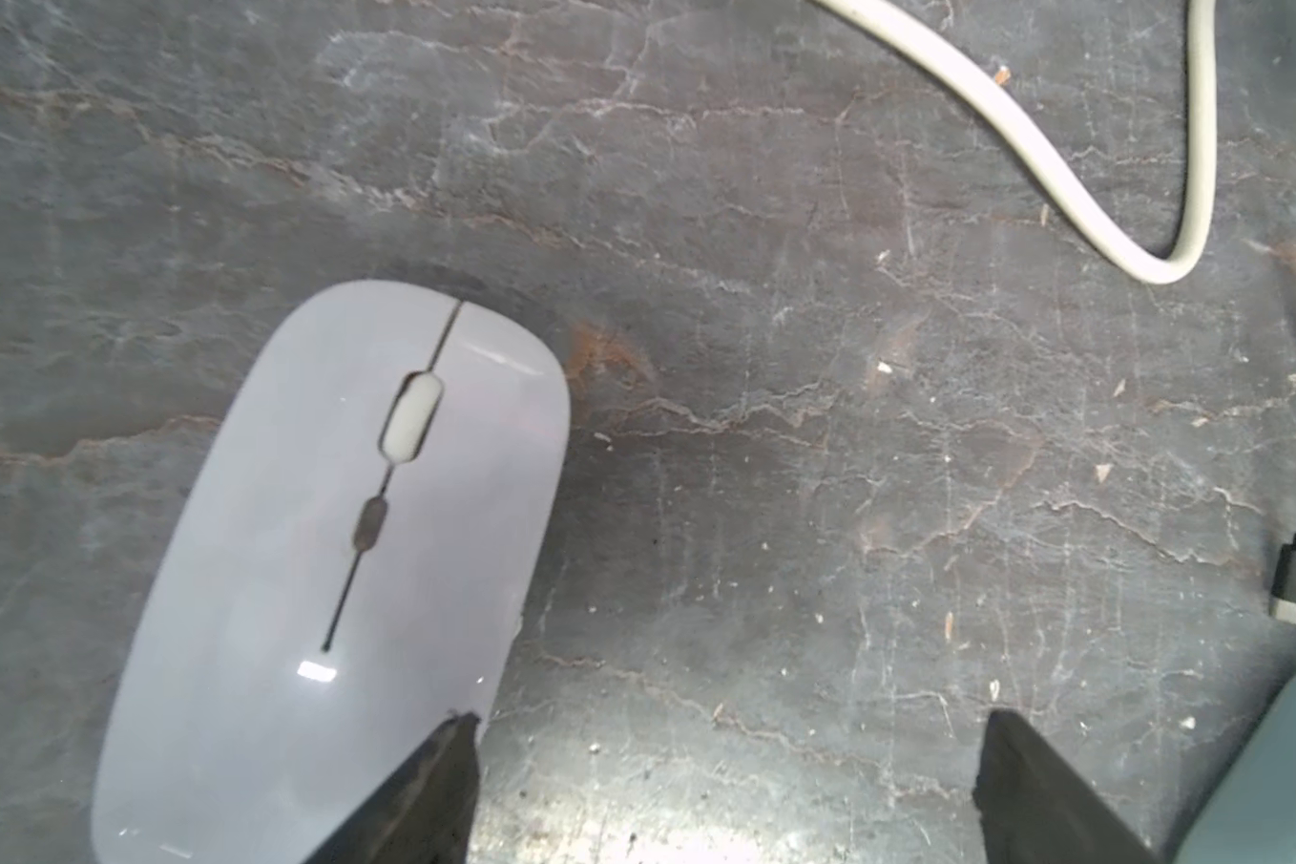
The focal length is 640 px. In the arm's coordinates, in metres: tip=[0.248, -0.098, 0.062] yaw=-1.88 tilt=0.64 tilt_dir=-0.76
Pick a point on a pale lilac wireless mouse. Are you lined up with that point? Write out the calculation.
Pale lilac wireless mouse: at (338, 576)
Going straight down, the gripper lands at: (652, 662)
Gap right in the picture: about -0.058 m
Gap up in the picture: about 0.024 m
Picture right, in the arm's axes = (cos(yaw), sin(yaw)) = (cos(-1.88), sin(-1.88)) = (-0.304, -0.953)
Picture up, in the arm's axes = (-sin(yaw), cos(yaw)) = (0.953, -0.304)
Move = gap right * picture right + gap up * picture up = -0.058 * (-0.304, -0.953) + 0.024 * (0.953, -0.304) = (0.041, 0.048) m
Target = tip + move = (0.248, -0.098) + (0.041, 0.048) = (0.289, -0.050) m
Distance to move = sqrt(0.041^2 + 0.048^2) = 0.063 m
Lined up (within 0.02 m)? 0.063 >= 0.02, so no
